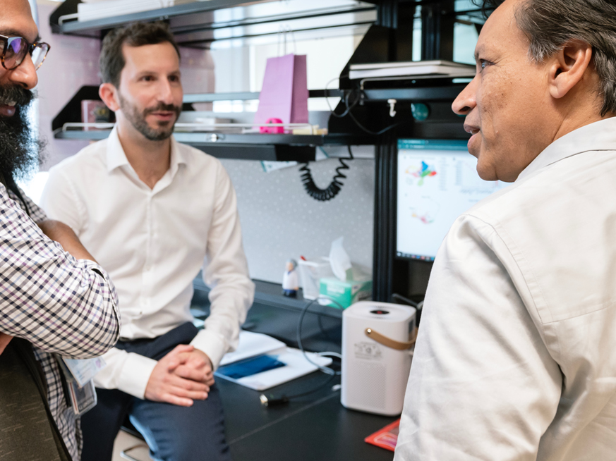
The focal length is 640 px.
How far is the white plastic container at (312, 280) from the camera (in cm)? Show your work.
Endpoints: (314, 259), (314, 299)
Physical size ≈ 12.0 cm
Apparent size = 299 - 259 = 40 px
Distance = focal length × physical size / apparent size = 640 × 12.0 / 40 = 192.0 cm
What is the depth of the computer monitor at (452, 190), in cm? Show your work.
Endpoints: (432, 139), (432, 260)
Physical size ≈ 30.9 cm
Apparent size = 260 - 139 = 121 px
Distance = focal length × physical size / apparent size = 640 × 30.9 / 121 = 163.4 cm
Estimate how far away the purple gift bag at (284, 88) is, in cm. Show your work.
Endpoints: (285, 55), (284, 123)
Physical size ≈ 17.3 cm
Apparent size = √((285 - 284)² + (123 - 55)²) = 68 px
Distance = focal length × physical size / apparent size = 640 × 17.3 / 68 = 162.8 cm
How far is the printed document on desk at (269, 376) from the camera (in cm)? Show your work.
Endpoints: (215, 375), (331, 359)
Physical size ≈ 32.0 cm
Apparent size = √((331 - 215)² + (375 - 359)²) = 117 px
Distance = focal length × physical size / apparent size = 640 × 32.0 / 117 = 175.0 cm
